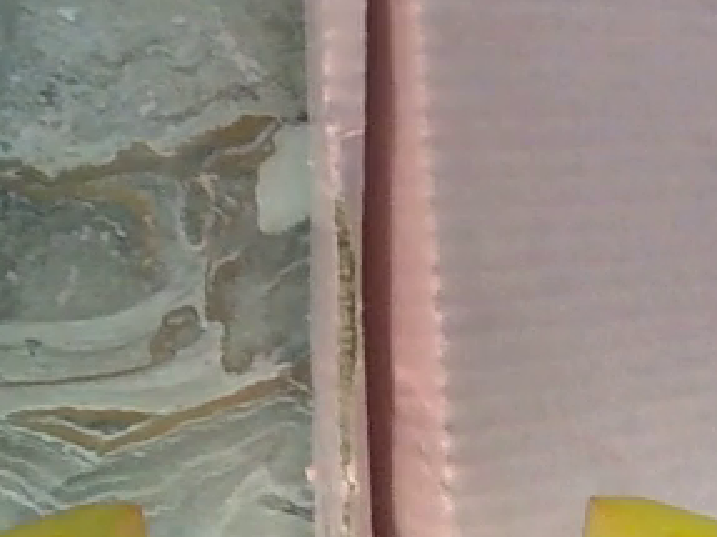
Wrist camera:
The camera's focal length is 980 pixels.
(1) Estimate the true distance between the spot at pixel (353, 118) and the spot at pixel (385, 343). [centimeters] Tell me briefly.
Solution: About 3.2cm apart.
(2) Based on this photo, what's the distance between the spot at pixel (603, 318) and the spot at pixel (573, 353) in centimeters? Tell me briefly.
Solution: approx 0.7cm
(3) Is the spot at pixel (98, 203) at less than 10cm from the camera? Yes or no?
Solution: no
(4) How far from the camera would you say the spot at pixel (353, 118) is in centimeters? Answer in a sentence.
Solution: The spot at pixel (353, 118) sits about 13.3cm away.
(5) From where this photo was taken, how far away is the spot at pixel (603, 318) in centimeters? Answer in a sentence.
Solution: That's 14.0cm.
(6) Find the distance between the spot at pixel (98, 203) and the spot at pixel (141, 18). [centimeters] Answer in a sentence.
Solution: The distance is about 3.1cm.
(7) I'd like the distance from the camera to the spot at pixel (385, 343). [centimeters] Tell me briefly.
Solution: Close to 13.9cm.
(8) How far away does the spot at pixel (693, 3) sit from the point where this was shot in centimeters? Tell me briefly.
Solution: 14.7cm or so.
